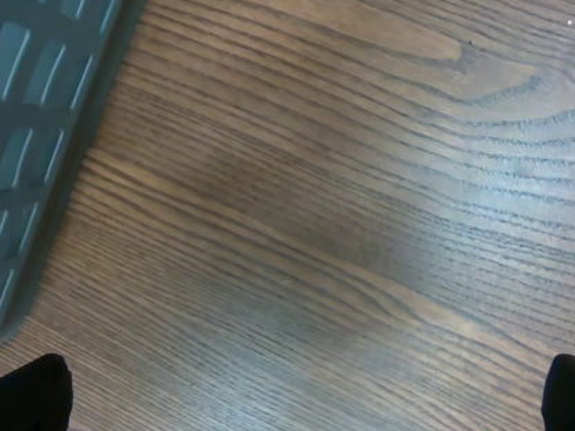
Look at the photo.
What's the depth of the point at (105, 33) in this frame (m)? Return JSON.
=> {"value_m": 0.214}
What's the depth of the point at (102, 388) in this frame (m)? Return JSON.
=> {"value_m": 0.273}
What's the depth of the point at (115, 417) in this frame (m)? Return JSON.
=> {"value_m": 0.273}
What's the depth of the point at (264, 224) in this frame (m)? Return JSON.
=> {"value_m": 0.246}
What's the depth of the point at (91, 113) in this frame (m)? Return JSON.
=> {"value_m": 0.244}
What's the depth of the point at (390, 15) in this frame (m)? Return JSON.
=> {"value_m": 0.225}
